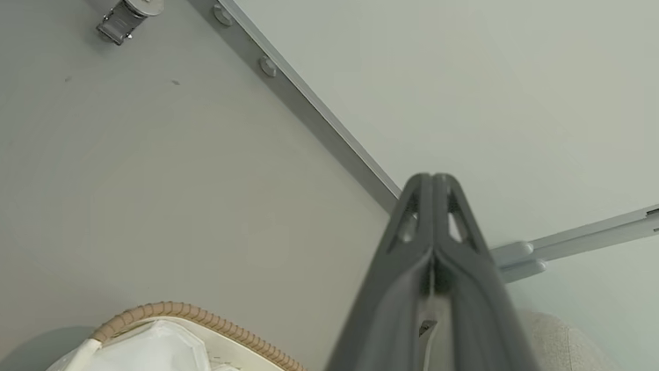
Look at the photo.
1. how far away is the surface at (622, 139) from the camera in this shot
59.5 cm
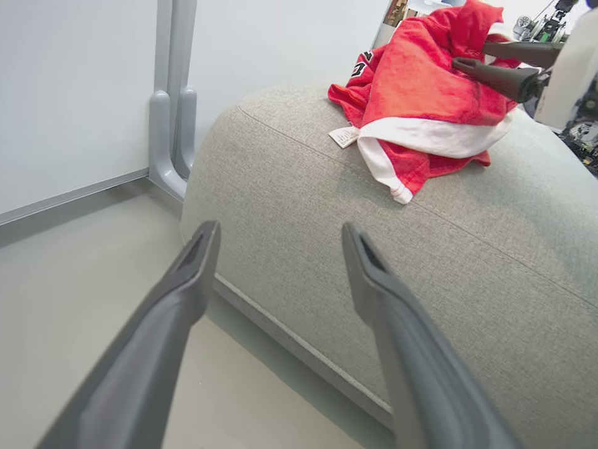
2. how far away is the clothing at (421, 94) from the camera in this shot
26.8 cm
